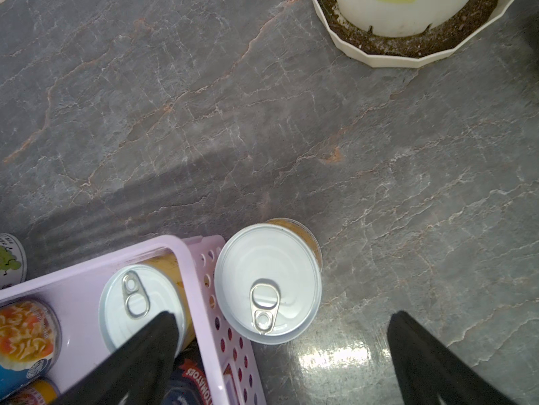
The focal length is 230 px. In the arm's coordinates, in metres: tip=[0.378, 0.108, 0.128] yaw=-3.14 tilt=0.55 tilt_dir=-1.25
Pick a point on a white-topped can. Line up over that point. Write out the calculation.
White-topped can: pixel (268, 266)
Going straight down, the gripper lands at: (296, 285)
Offset right in the image ≈ -0.019 m
Offset up in the image ≈ 0.011 m
Image right, in the arm's axes = (cos(yaw), sin(yaw)) = (cos(-3.14), sin(-3.14)) = (-1.000, -0.002)
Image up, in the arm's axes = (-sin(yaw), cos(yaw)) = (0.002, -1.000)
Move = offset right × image right + offset up × image up = -0.019 × (-1.000, -0.002) + 0.011 × (0.002, -1.000) = (0.019, -0.011) m
Goal = tip + move = (0.378, 0.108) + (0.019, -0.011) = (0.397, 0.097) m
Length of the move = √(0.019² + (-0.011)²) = 0.022 m
Lined up to begin with (within 0.02 m)? 0.022 ≥ 0.02, so no
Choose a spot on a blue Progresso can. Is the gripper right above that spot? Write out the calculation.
Blue Progresso can: pixel (28, 345)
Going straight down, the gripper lands at: (296, 285)
Offset right in the image ≈ -0.275 m
Offset up in the image ≈ -0.082 m
Image right, in the arm's axes = (cos(yaw), sin(yaw)) = (cos(-3.14), sin(-3.14)) = (-1.000, -0.002)
Image up, in the arm's axes = (-sin(yaw), cos(yaw)) = (0.002, -1.000)
Move = offset right × image right + offset up × image up = -0.275 × (-1.000, -0.002) + (-0.082) × (0.002, -1.000) = (0.275, 0.083) m
Goal = tip + move = (0.378, 0.108) + (0.275, 0.083) = (0.653, 0.191) m
Length of the move = √(0.275² + 0.083²) = 0.287 m
Lined up (within 0.02 m)? 0.287 ≥ 0.02, so no
